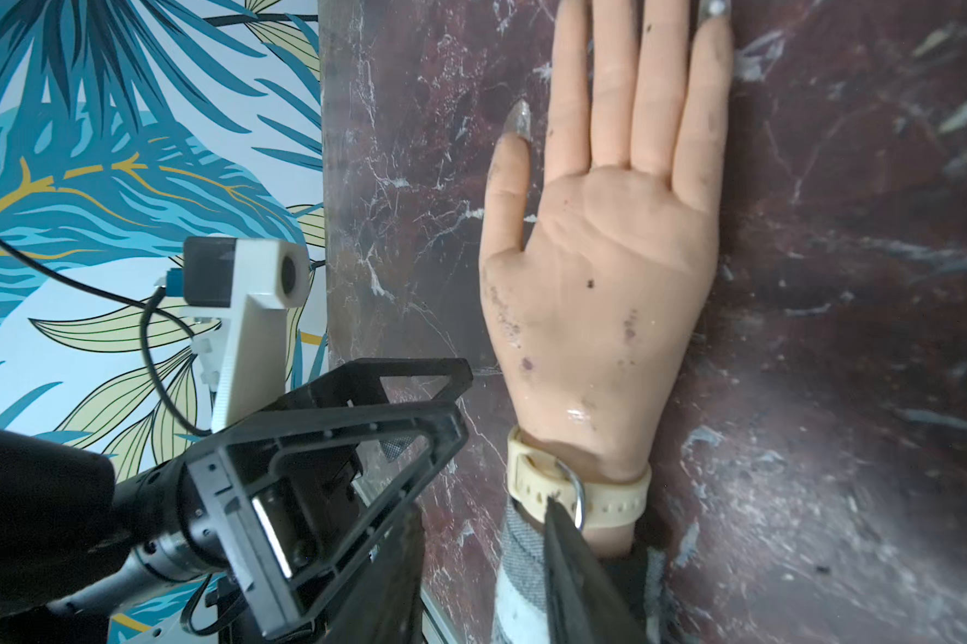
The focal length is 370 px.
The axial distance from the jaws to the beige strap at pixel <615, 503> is 2.4 cm.
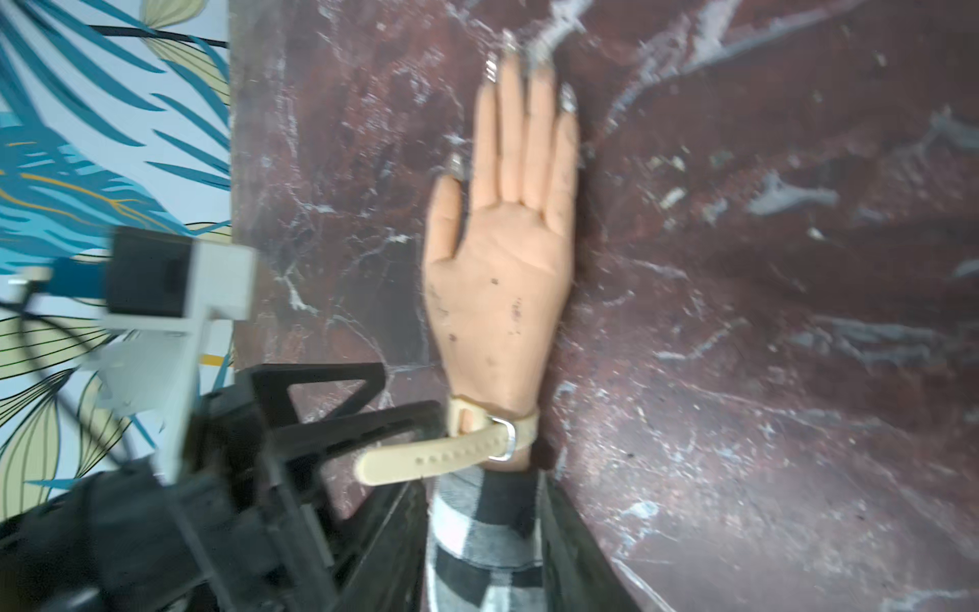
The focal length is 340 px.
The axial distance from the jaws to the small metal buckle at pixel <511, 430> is 6.0 cm.
